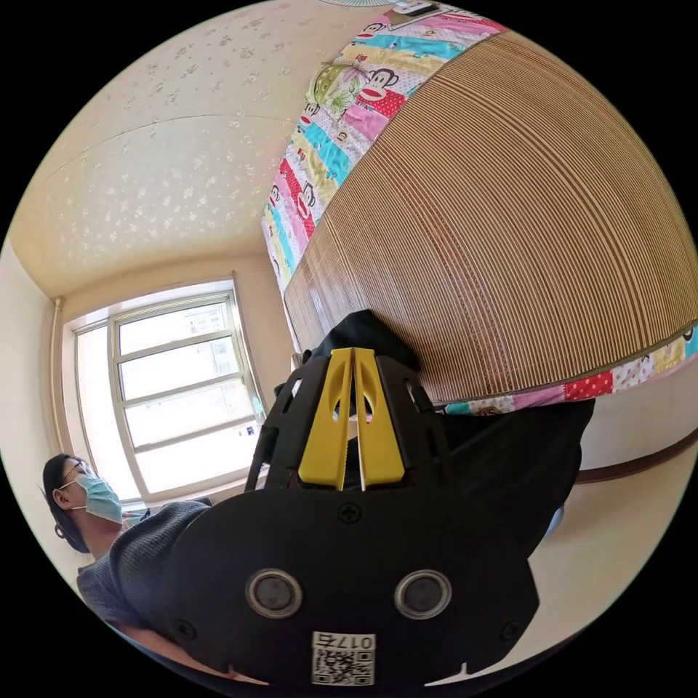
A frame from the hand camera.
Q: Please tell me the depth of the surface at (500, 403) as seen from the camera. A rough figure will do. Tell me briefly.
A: About 362 mm.
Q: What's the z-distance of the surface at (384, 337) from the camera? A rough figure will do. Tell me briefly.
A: 544 mm, roughly.
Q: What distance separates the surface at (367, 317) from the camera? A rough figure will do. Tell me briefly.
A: 594 mm.
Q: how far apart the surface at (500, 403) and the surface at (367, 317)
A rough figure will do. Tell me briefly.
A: The distance is about 416 mm.
